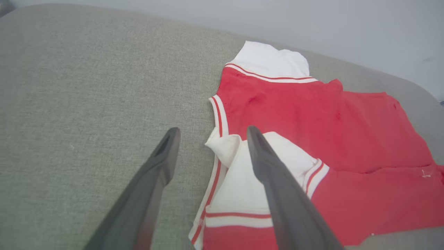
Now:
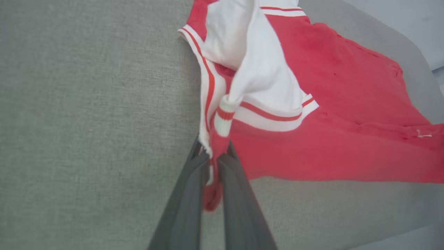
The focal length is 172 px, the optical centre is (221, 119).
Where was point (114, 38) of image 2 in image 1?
[134, 173]
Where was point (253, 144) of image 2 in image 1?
out of view
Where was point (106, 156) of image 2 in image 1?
out of view
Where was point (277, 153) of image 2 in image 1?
out of view
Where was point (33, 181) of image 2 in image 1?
out of view
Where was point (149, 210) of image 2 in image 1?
out of view
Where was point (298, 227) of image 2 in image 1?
out of view
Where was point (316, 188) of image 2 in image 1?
out of view
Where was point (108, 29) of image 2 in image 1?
[129, 163]
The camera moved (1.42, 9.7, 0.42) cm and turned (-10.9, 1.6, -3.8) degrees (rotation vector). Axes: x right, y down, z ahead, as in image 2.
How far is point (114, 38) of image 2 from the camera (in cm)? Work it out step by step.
Same point in image 1: (134, 173)
Lens distortion: small
Corrected for the turn = (134, 173) rotated by (10.9, -1.6, 3.8) degrees = (129, 133)
Shift in y = 133 − 38 = 95 px
Pixels from centre = 133 − 119 = 14 px
Depth = (focal length × move down − pixels from centre × move ahead) / shift = (172 × 9.7 − 14 × 0.42) / 95 = (1668.4 − 5.88) / 95 = 1662.52 / 95 = 17.5 cm
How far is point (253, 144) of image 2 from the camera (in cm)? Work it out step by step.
Same point in image 1: out of view, so can't triangulate
Estimated depth ≈ 17.1 cm
